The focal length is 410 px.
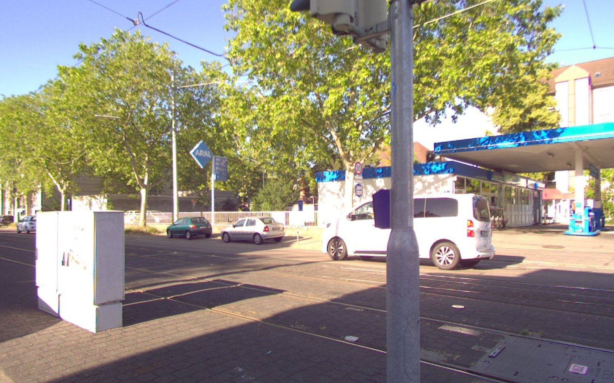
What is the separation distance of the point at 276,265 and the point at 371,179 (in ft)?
54.9

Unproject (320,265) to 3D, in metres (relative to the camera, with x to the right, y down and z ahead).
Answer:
(0.36, 1.90, 10.69)

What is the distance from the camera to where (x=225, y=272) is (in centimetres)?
945

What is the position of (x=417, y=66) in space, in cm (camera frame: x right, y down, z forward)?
(51, -57, 193)

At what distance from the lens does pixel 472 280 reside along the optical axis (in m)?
9.61

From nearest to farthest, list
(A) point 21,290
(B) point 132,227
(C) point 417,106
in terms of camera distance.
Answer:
(C) point 417,106 < (A) point 21,290 < (B) point 132,227

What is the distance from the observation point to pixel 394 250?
10880 millimetres

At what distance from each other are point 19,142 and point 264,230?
3555 cm

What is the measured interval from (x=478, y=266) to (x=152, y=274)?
24.9 ft

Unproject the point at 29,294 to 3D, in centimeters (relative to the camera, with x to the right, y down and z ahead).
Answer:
(-478, 172, 676)

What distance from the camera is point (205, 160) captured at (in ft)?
101

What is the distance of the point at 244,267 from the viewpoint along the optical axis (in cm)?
1042

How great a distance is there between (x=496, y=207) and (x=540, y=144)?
13.3 meters

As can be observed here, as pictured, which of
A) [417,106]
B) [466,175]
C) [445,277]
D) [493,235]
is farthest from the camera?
[466,175]

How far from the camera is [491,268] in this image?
34.3ft

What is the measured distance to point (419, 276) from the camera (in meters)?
8.65

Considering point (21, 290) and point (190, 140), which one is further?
point (190, 140)

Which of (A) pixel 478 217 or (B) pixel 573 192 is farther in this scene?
(B) pixel 573 192

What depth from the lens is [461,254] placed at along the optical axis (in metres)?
9.82

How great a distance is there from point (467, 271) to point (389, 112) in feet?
29.0

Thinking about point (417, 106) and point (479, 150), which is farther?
point (479, 150)

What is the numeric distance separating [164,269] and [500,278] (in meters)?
7.70

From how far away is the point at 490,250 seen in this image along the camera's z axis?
30.8 feet
